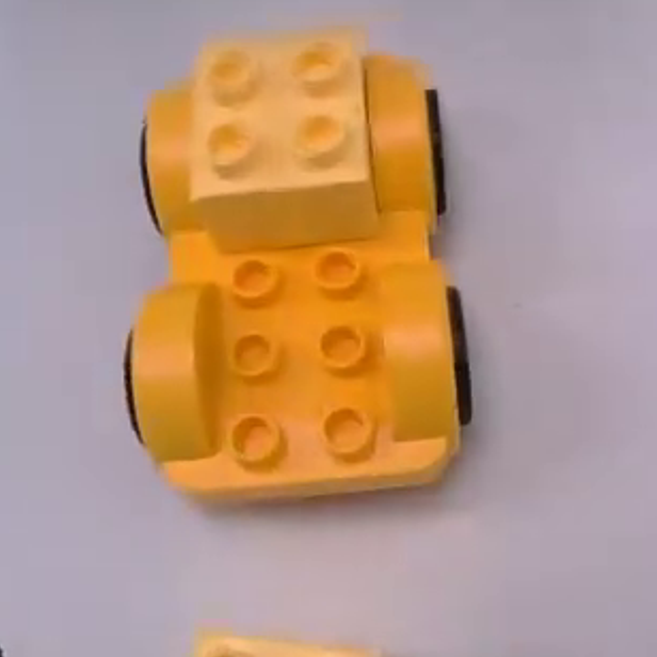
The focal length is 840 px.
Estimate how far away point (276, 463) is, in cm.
14.3
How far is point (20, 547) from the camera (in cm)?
16.2
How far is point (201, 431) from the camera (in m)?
0.14
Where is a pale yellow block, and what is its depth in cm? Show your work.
Position in the image: (282, 137)
Opposite edges: (269, 39), (288, 247)
Size in the image = √((288 − 269)² + (247 − 39)²) = 209 px
Actual size ≈ 3.9 cm
Distance = focal length × actual size / size in the image = 840 × 3.9 / 209 = 15.7 cm
